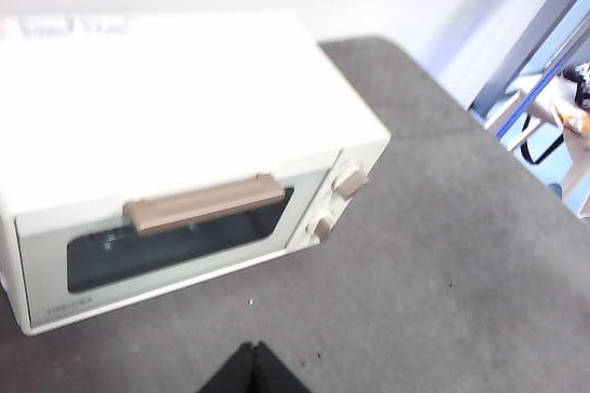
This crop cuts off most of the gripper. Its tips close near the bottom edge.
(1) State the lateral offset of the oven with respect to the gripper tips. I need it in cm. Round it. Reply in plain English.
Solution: The side offset from the fingertips to the oven works out to 7 centimeters left.
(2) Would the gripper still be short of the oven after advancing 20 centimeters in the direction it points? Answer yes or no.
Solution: Yes
